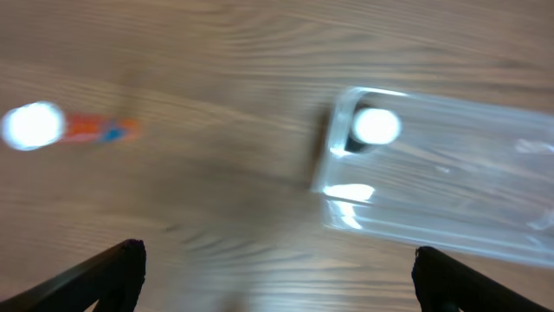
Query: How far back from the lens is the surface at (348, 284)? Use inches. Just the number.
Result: 14.3
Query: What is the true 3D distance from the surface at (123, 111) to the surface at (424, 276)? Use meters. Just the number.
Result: 0.374
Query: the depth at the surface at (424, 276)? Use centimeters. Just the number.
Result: 8.8
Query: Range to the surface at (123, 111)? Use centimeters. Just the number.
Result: 35.6
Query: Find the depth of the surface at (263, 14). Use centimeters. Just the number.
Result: 34.1
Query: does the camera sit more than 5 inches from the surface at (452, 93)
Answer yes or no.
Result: Yes
